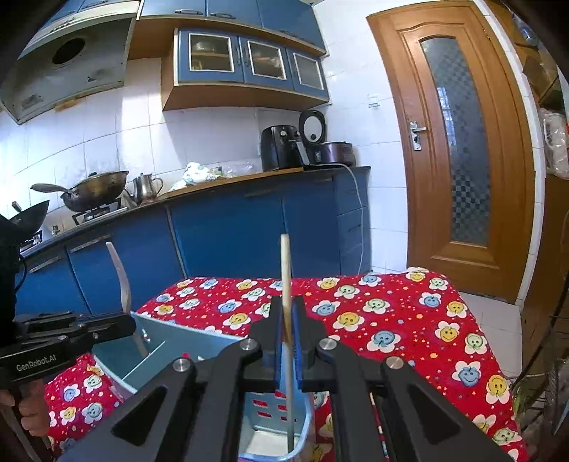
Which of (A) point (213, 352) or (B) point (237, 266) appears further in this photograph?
(B) point (237, 266)

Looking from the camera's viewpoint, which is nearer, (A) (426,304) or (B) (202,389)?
(B) (202,389)

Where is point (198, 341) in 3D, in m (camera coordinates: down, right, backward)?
(0.067, -0.061, -0.136)

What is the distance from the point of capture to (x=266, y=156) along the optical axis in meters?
1.184

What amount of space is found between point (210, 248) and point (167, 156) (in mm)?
679

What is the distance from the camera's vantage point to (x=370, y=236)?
149.1 centimetres

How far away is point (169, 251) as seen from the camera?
0.642 metres

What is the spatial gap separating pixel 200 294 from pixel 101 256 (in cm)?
40.6

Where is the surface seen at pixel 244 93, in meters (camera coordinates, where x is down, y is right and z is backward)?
(-0.864, -0.232, -0.990)

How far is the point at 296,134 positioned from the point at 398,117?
64.5 centimetres

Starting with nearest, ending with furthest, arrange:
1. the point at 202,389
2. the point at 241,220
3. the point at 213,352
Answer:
the point at 202,389 < the point at 213,352 < the point at 241,220

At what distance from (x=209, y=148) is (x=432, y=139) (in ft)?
4.289

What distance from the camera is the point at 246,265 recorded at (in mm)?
848

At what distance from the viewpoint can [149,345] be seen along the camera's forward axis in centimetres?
16.1

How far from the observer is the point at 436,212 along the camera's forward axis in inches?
41.60

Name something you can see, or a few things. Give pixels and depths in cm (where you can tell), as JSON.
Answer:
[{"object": "holder", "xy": [157, 352], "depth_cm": 14.0}, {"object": "pale chopstick", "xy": [285, 270]}, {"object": "fork", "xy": [123, 284], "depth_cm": 13.6}]

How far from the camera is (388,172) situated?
1.234m

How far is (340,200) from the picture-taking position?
3.898 ft
